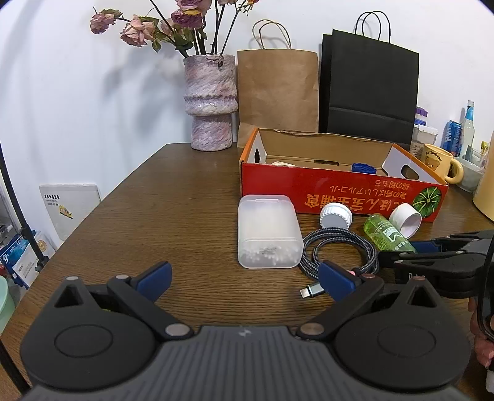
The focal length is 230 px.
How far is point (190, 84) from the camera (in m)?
0.465
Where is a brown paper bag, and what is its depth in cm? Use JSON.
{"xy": [278, 81], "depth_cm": 50.2}
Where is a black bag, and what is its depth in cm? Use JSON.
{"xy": [369, 78], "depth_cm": 43.0}
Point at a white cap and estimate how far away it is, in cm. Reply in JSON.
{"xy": [335, 215], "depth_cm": 25.5}
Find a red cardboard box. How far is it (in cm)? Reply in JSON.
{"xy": [321, 177], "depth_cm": 27.8}
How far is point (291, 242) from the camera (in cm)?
21.2
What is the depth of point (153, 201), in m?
0.344
